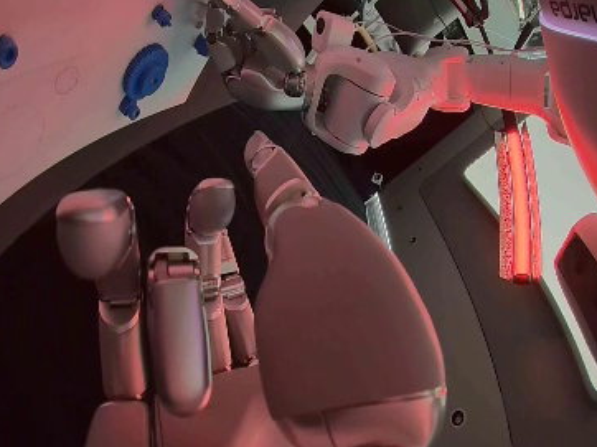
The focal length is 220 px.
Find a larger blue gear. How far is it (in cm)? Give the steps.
Location: (149, 66)
Edges: (133, 98), (159, 46)
Span in pixels = √((159 - 133)² + (98 - 46)²) = 58 px
Real span ≈ 5.6 cm
Depth = focal length · real span / span in pixels = 220 · 5.6 / 58 = 21.2 cm
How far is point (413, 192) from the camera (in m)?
2.113
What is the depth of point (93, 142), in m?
0.222
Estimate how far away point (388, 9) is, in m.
0.952
